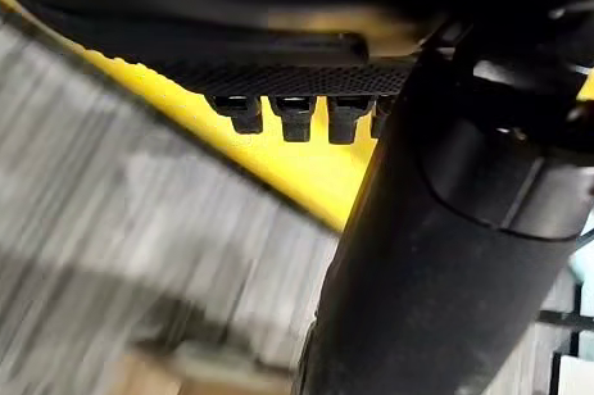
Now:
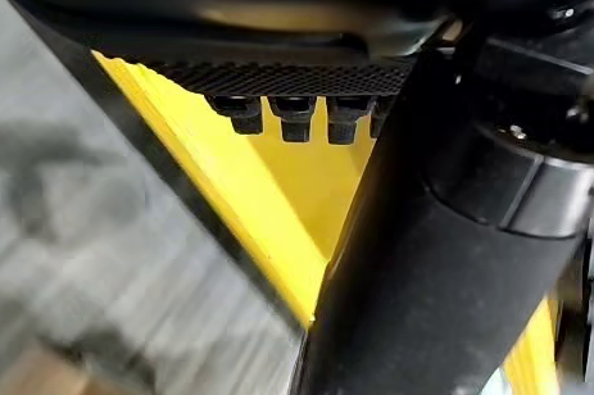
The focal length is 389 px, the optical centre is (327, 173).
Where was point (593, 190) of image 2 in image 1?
on the gripper
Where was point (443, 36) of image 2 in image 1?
on the gripper
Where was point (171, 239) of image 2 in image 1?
[227, 212]
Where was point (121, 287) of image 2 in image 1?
[192, 272]
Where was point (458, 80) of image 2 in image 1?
on the gripper
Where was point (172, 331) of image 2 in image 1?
[253, 298]
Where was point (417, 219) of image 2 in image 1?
on the gripper
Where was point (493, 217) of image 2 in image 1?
on the gripper
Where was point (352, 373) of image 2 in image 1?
on the gripper
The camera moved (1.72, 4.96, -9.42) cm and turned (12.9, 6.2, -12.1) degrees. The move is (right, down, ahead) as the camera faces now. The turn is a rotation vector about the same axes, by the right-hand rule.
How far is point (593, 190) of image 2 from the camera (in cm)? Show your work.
Same point in image 1: it moves with the camera, so can't triangulate
Depth by eye ≈ 6.3 cm
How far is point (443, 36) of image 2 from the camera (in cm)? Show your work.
Same point in image 1: it moves with the camera, so can't triangulate
Depth by eye ≈ 6.0 cm
